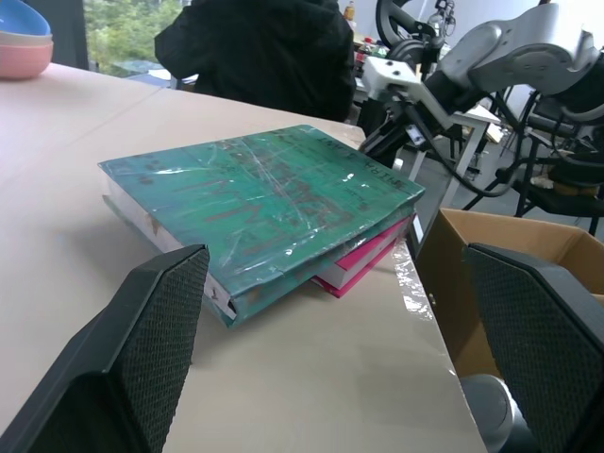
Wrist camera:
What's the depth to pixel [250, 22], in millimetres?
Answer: Roughly 853mm from the viewpoint.
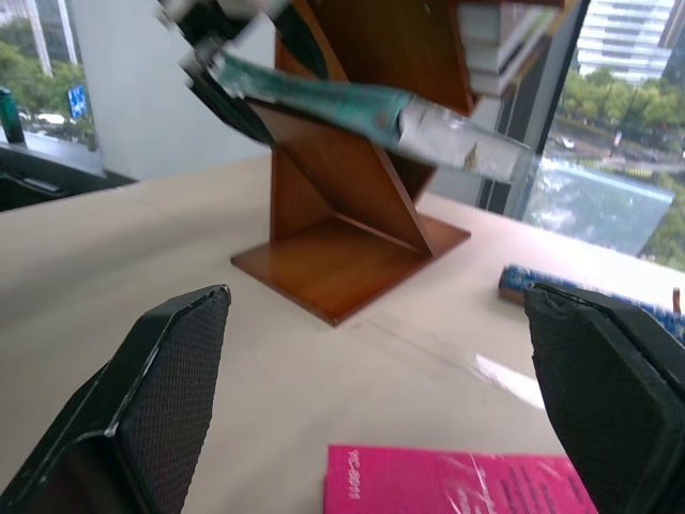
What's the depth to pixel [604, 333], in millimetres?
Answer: Roughly 71mm from the viewpoint.
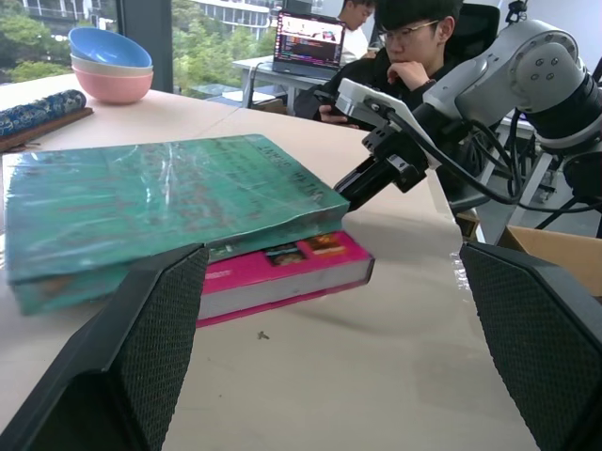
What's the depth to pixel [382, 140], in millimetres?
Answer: Roughly 310mm from the viewpoint.
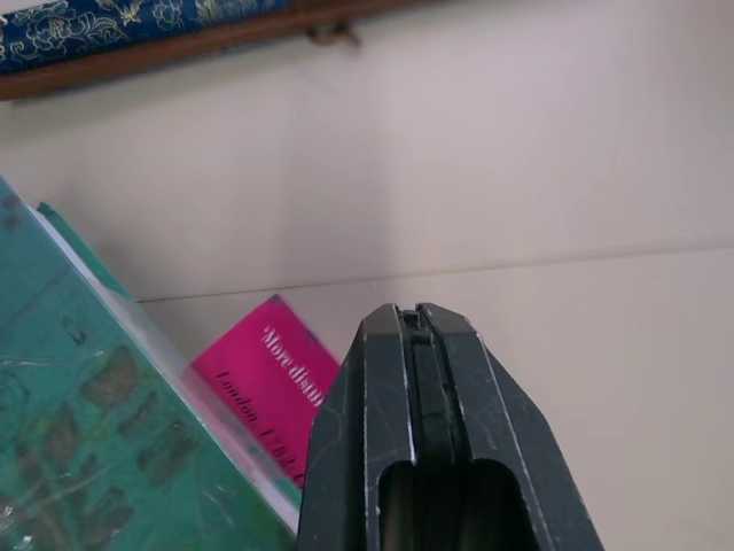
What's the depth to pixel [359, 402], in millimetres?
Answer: Roughly 66mm from the viewpoint.
